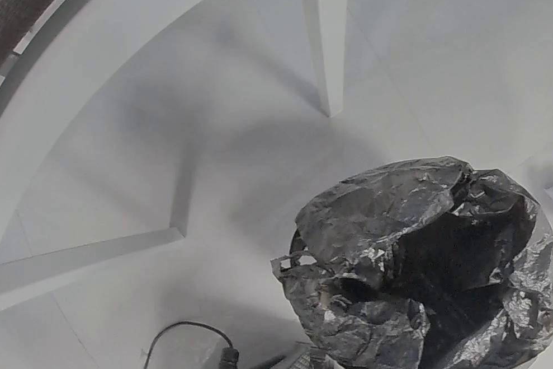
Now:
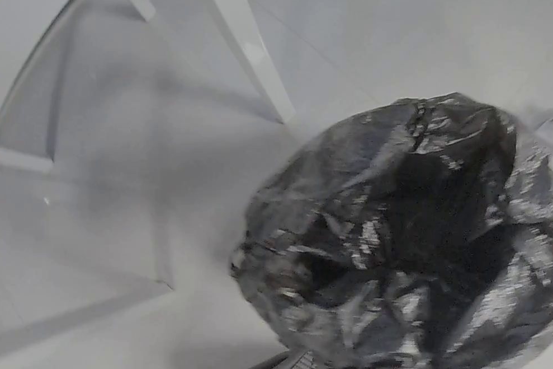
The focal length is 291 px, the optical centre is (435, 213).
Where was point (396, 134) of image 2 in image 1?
[442, 196]
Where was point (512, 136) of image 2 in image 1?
[531, 223]
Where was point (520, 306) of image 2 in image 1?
[493, 349]
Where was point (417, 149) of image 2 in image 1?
[454, 210]
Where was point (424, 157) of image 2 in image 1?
[456, 216]
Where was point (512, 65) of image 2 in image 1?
[546, 123]
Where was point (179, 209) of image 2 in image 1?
[210, 165]
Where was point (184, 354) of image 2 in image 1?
[176, 297]
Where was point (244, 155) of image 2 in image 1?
[285, 135]
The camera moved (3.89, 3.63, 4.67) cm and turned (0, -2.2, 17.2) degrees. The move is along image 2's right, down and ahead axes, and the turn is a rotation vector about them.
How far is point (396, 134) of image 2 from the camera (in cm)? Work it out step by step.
Same point in image 1: (442, 196)
Lens distortion: small
With the camera's turn undone = (442, 196) rotated by (0, 2.2, -17.2) degrees = (448, 193)
Shift in y = 193 − 134 = 59 px
Pixels from centre = 193 − 213 = -20 px
Depth = (focal length × move down − pixels from centre × move ahead) / shift = (291 × 3.63 − (-20) × 4.67) / 59 = (1056.33 − (-93.4)) / 59 = 1149.73 / 59 = 19.5 cm
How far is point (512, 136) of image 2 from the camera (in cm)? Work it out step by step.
Same point in image 1: (531, 223)
Lens distortion: small
With the camera's turn undone = (531, 223) rotated by (0, 2.2, -17.2) degrees = (542, 192)
Shift in y = 192 − 136 = 56 px
Pixels from centre = 192 − 213 = -21 px
Depth = (focal length × move down − pixels from centre × move ahead) / shift = (291 × 3.63 − (-21) × 4.67) / 56 = (1056.33 − (-98.07)) / 56 = 1154.4 / 56 = 20.6 cm
